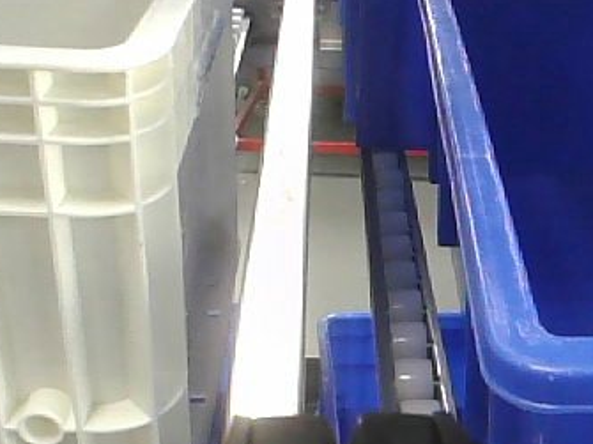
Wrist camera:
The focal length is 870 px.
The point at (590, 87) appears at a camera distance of 66.2 cm.
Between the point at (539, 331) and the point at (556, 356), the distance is 1.1 cm.
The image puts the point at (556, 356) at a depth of 24.7 cm.
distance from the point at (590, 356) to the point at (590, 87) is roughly 46.1 cm
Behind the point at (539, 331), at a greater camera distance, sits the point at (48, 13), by 27.9 cm.
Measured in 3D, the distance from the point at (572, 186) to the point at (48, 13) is 40.9 cm.
